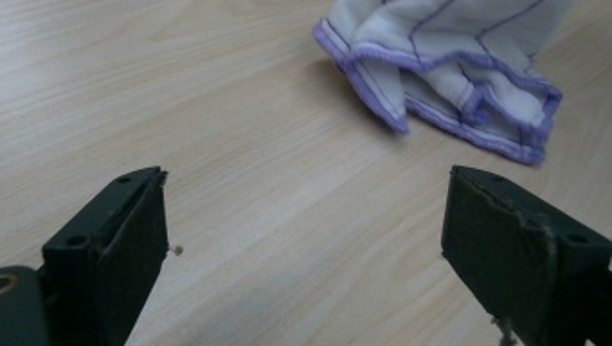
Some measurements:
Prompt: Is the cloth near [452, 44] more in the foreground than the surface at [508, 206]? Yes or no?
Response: No.

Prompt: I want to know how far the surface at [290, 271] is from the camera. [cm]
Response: About 14.9 cm.

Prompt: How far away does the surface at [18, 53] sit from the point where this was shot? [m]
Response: About 0.184 m.

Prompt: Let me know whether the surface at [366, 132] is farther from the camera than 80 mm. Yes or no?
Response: Yes.

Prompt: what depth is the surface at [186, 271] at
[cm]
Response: About 14.0 cm.

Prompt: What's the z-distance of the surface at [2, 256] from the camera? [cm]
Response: About 12.7 cm.

